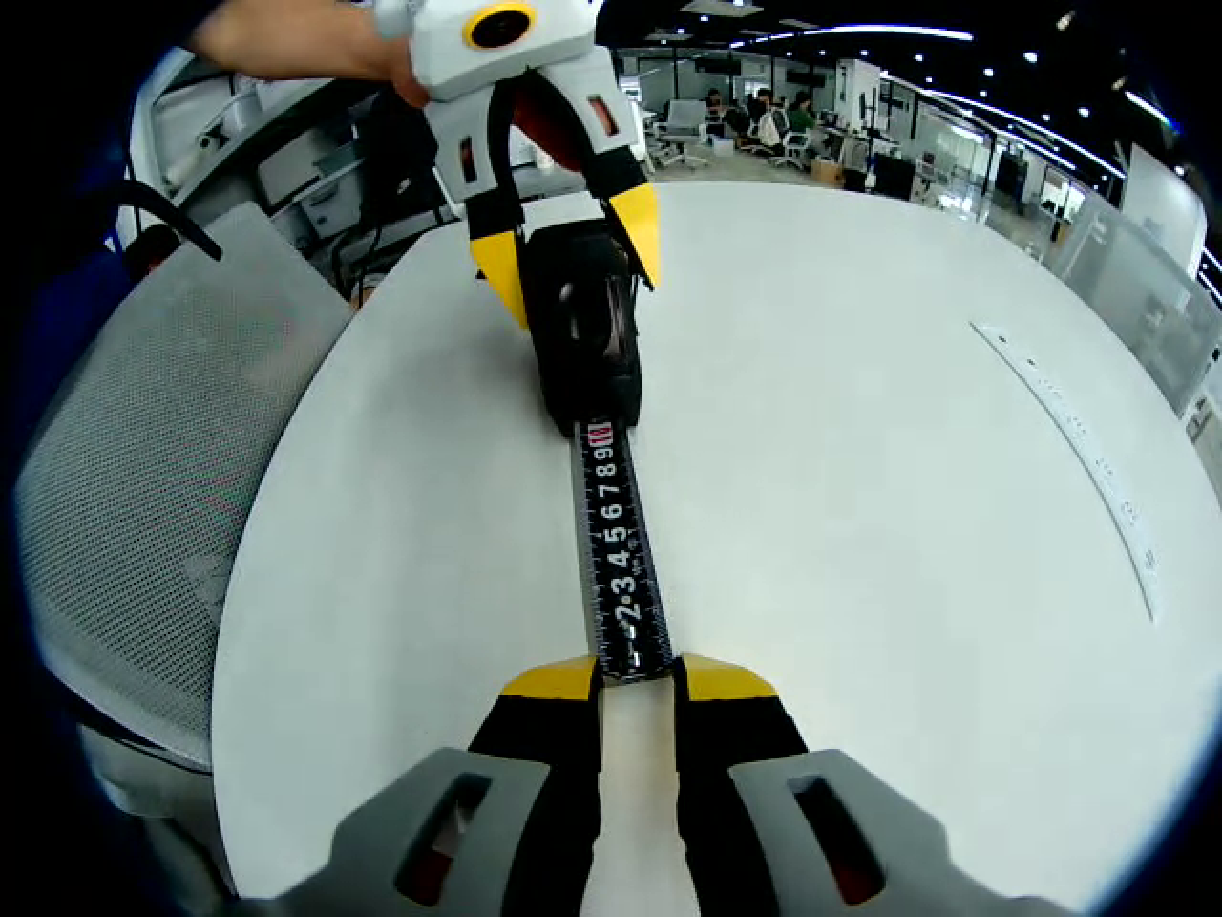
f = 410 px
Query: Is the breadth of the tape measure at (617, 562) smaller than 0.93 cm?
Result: No.
